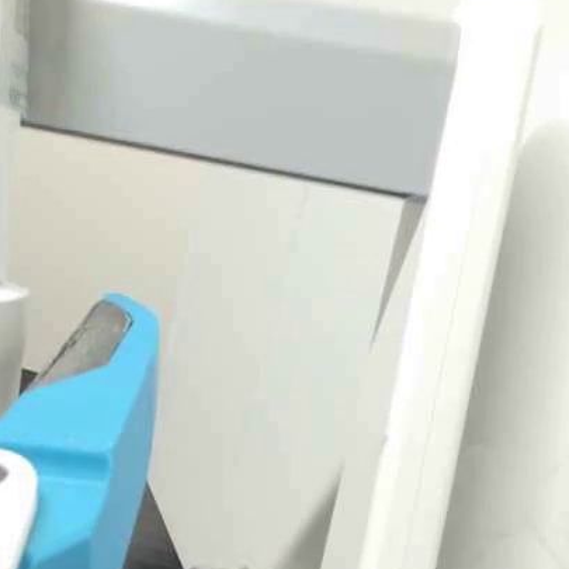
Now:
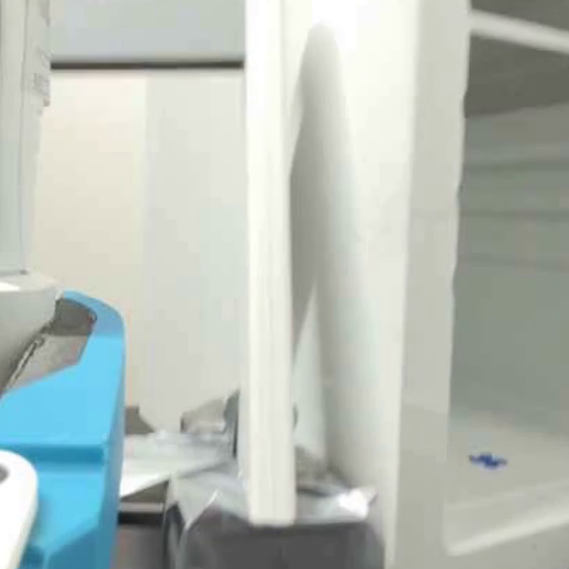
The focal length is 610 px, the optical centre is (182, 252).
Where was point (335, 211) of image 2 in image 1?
[505, 458]
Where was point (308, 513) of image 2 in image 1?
out of view
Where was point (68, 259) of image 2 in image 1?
[98, 203]
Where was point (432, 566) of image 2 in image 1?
out of view
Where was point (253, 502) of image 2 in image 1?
out of view
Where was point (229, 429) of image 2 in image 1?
out of view
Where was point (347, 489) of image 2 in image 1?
out of view
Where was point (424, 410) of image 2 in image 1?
out of view
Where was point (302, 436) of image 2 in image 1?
out of view
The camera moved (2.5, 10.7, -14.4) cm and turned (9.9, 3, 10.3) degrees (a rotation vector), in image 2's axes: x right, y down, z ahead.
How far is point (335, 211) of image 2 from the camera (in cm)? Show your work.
Same point in image 1: (505, 458)
Lens distortion: small
Without the rotation = (505, 458) rotated by (-9.9, -3, -10.3) degrees = (527, 512)
Shift in y = 512 − 211 = 301 px
Pixels from centre = 512 − 252 = 260 px
Depth = (focal length × move down − pixels from centre × move ahead) ÷ shift = (610 × 10.7 − 260 × (-14.4)) ÷ 301 = (6527 − (-3744)) ÷ 301 = 10271 ÷ 301 = 34.1 cm
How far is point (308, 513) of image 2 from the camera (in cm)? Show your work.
Same point in image 1: out of view, so can't triangulate
Depth by eye ≈ 29.1 cm
